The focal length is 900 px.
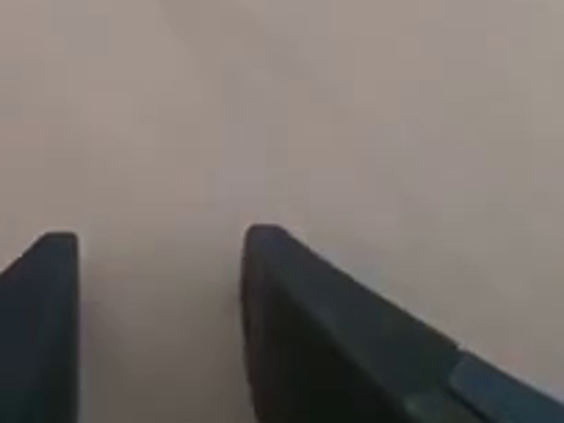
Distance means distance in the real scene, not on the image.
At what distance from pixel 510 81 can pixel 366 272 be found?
1.19 inches

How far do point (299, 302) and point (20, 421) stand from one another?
0.109 feet

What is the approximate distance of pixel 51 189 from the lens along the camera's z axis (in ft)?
0.35

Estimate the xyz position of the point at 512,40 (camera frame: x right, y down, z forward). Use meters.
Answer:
(0.028, -0.022, 0.119)

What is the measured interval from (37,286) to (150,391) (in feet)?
0.07

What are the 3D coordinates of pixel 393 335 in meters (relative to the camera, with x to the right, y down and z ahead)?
(0.009, 0.011, 0.084)

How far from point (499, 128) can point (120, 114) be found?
0.05 m

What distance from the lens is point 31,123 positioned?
0.11 meters

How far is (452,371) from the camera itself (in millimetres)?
78

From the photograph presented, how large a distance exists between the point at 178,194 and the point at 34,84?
0.076ft

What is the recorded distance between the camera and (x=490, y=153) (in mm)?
115

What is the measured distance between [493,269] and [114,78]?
0.164 ft

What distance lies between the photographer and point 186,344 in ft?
0.34

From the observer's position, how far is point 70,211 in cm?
10.7

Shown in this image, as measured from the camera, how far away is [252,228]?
110 mm

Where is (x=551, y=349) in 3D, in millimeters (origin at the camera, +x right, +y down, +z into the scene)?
(29, 15, 110)

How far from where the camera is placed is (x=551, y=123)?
0.12 meters

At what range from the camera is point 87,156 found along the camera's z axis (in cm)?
10.9
